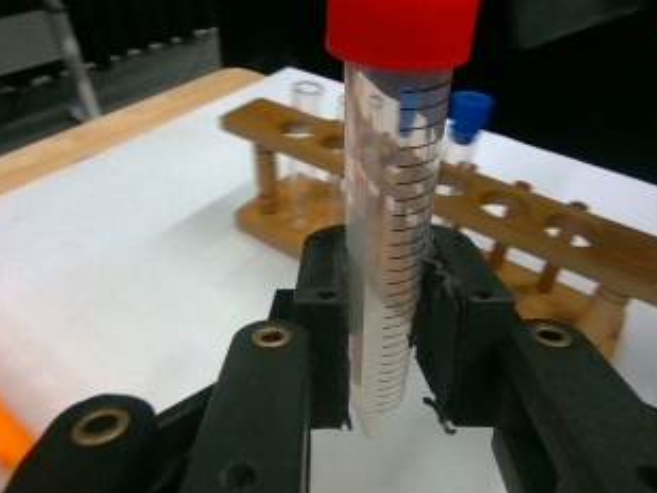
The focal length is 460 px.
camera range to the red-capped tube near (396,207): 7.6 centimeters
camera range to pixel (118,37): 205.8 centimeters
camera range to pixel (296,256): 29.9 centimeters
camera range to pixel (558,103): 79.5 centimeters
camera range to pixel (487,462): 20.6 centimeters
camera range to pixel (541,230): 19.5 centimeters
farther item, pixel (558,313) vs pixel (383,86): Pixel (558,313)
